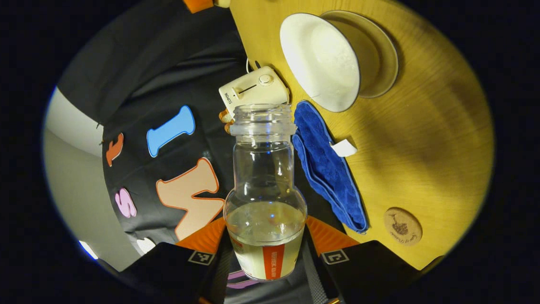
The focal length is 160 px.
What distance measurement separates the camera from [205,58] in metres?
0.418

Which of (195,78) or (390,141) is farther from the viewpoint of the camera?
(195,78)

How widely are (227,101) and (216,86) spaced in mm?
245

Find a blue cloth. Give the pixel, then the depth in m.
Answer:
(327, 166), 0.309 m

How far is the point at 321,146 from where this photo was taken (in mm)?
303

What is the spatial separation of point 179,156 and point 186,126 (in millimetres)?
138

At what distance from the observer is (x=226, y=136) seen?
1.684 ft

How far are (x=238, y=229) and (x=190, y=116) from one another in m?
0.563

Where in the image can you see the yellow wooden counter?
(429,138)

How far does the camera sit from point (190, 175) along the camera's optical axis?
0.506 m

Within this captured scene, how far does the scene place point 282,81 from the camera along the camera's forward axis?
335 mm

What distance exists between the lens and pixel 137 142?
0.569 meters

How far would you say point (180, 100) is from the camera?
0.493 meters

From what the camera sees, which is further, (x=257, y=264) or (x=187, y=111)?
(x=187, y=111)

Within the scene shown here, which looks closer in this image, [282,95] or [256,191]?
[256,191]

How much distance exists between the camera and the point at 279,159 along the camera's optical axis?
90mm

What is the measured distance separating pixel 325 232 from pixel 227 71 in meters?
0.565

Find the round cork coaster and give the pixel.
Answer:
(402, 226)

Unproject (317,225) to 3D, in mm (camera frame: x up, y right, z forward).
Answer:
(-69, 40, 109)

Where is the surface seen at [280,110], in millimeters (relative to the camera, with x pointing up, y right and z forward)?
(27, 6, 85)

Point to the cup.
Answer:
[321,61]
